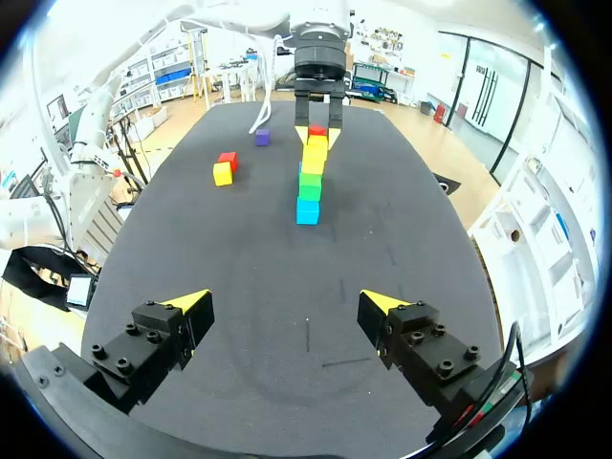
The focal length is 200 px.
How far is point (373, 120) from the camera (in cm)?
60.2
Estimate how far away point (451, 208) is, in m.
0.34
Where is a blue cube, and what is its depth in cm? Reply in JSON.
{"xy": [307, 215], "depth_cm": 28.9}
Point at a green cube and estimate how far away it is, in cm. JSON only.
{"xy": [309, 181], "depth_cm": 27.1}
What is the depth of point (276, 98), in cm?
300.2
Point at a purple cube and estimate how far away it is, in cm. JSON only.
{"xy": [262, 136], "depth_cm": 42.8}
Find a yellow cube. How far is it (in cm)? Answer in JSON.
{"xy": [222, 169], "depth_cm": 33.6}
